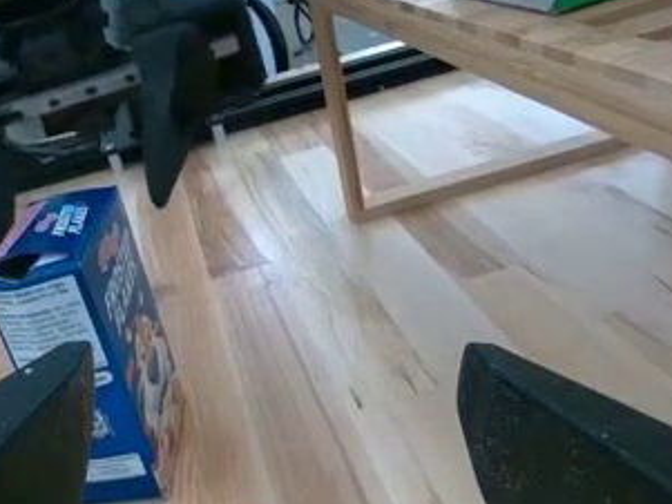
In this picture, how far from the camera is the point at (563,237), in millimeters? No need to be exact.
That's 458 mm.
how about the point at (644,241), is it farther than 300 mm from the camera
yes
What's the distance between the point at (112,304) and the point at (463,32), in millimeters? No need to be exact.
~165 mm
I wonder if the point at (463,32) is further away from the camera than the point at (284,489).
no
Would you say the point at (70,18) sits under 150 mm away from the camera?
no
